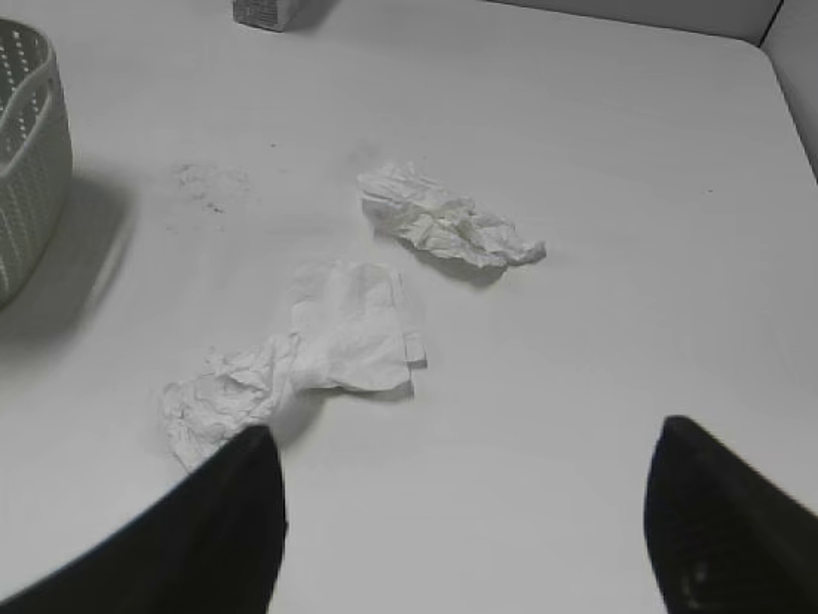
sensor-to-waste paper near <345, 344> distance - 37.9 cm
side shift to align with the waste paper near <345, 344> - left 6.1 cm
